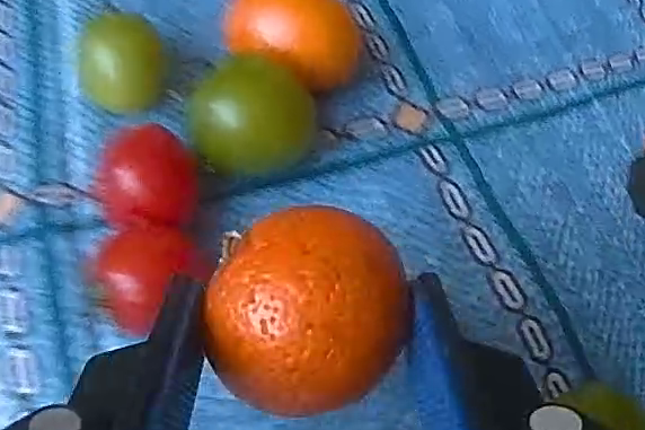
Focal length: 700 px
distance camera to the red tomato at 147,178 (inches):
6.4
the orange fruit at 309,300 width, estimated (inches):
1.3
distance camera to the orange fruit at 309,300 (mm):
106
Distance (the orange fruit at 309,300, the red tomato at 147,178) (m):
0.070
